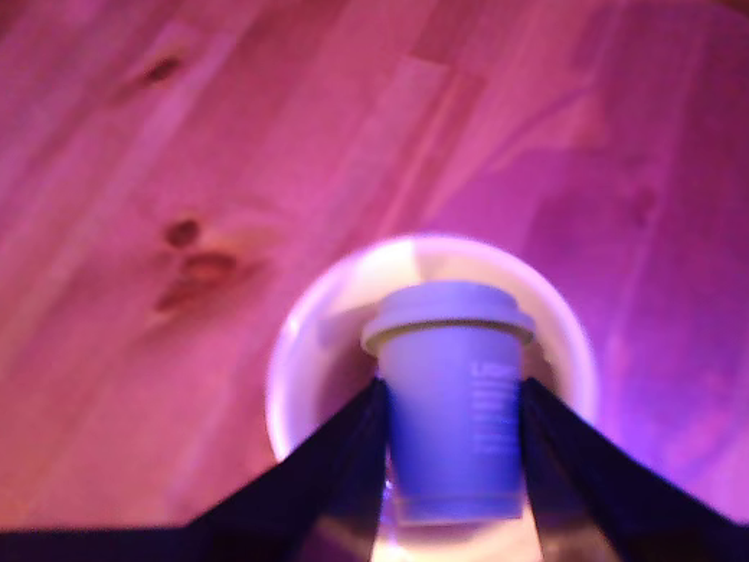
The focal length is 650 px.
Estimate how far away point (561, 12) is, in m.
0.33
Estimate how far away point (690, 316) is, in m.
0.25
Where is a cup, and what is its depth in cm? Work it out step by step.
Position in the image: (447, 340)
Endpoints: (447, 281), (447, 523)
Apparent span = 523 - 281 = 242 px
Real span ≈ 4.1 cm
Distance from the camera = focal length * real span / apparent span = 650 * 4.1 / 242 = 11.0 cm
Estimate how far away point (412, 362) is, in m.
0.12
